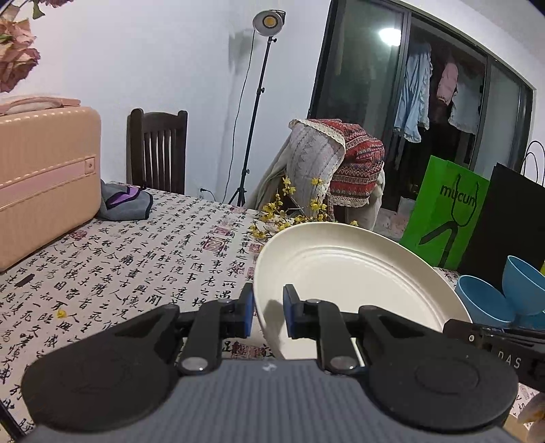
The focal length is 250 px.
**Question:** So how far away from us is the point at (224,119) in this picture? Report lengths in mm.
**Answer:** 1716 mm

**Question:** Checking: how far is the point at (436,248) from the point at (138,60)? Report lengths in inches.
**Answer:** 42.7 in

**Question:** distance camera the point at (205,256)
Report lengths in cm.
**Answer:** 44.4 cm

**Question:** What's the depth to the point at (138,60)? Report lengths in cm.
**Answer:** 64.0 cm

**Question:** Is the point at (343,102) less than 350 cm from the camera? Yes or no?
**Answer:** yes

